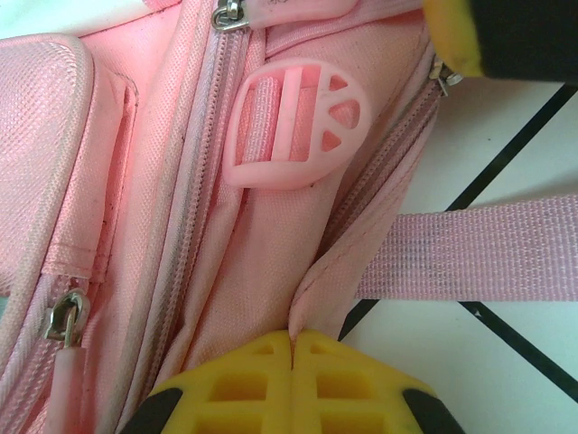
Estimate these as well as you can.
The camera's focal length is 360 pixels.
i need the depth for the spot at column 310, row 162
about 8.0 centimeters

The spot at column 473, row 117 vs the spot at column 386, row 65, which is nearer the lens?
the spot at column 386, row 65

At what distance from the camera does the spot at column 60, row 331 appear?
about 8.6 centimeters

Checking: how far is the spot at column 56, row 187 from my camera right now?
about 9.0 centimeters

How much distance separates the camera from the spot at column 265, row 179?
about 8.2 centimeters

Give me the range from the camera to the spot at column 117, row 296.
about 9.1 centimeters

